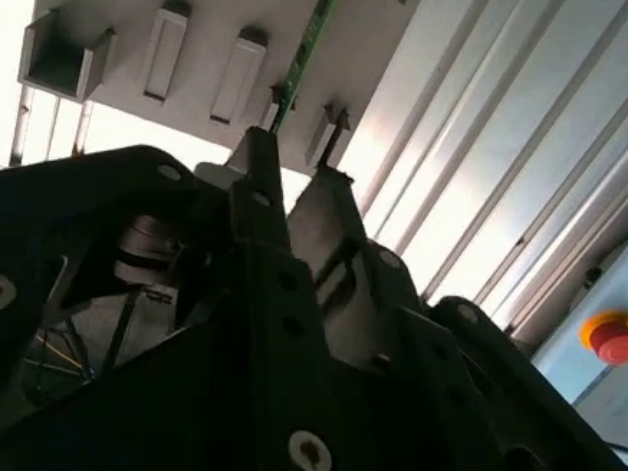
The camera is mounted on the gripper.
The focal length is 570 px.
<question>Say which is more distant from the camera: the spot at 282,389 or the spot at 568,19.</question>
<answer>Probably the spot at 568,19.</answer>
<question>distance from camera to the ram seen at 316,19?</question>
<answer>Roughly 0.318 m from the viewpoint.</answer>
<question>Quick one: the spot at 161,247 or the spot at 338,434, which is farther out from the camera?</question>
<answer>The spot at 161,247 sits farther back.</answer>
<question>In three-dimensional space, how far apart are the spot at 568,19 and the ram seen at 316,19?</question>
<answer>Looks like 0.148 m.</answer>
